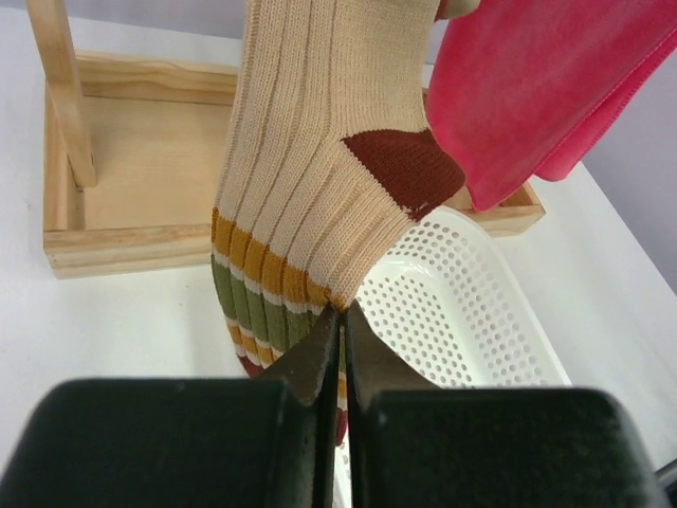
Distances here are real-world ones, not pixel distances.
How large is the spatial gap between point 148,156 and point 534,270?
509 mm

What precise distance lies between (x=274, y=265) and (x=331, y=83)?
66 millimetres

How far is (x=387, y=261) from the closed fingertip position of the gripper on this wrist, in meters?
0.332

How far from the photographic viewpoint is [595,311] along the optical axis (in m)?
0.578

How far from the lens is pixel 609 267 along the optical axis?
64.4 cm

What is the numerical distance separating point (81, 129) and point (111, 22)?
0.283 m

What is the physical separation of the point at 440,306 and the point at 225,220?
0.362m

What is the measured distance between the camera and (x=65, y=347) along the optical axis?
0.325 metres

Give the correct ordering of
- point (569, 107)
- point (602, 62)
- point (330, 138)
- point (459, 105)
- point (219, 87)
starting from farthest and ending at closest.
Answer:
point (459, 105) > point (219, 87) > point (569, 107) > point (602, 62) > point (330, 138)

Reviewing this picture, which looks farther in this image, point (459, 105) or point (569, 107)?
point (459, 105)

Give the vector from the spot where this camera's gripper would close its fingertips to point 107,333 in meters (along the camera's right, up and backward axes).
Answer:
(-0.195, -0.047, -0.192)

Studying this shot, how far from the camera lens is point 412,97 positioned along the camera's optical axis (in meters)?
0.153

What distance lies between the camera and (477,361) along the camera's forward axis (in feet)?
1.481

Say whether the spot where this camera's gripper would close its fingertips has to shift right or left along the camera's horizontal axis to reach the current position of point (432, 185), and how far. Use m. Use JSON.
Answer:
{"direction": "right", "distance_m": 0.032}

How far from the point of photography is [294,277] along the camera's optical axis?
0.145 metres

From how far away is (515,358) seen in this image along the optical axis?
1.367 ft

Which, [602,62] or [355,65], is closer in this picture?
[355,65]

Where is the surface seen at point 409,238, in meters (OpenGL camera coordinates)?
(0.072, 0.018, -0.457)

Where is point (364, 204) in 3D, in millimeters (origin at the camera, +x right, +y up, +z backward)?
(6, 17, -136)

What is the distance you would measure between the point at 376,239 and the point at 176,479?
109 mm

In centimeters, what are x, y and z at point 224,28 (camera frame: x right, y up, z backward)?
(-17.5, 33.2, -60.0)

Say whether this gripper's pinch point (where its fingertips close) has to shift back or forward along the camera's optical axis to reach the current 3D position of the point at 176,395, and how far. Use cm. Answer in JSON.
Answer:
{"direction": "back", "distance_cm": 11.5}

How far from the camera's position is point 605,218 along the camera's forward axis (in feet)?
2.340

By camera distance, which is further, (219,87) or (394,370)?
(219,87)

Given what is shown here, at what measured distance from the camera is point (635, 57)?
1.235 ft

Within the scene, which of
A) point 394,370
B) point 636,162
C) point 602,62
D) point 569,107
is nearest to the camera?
point 394,370

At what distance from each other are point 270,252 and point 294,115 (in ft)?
0.158
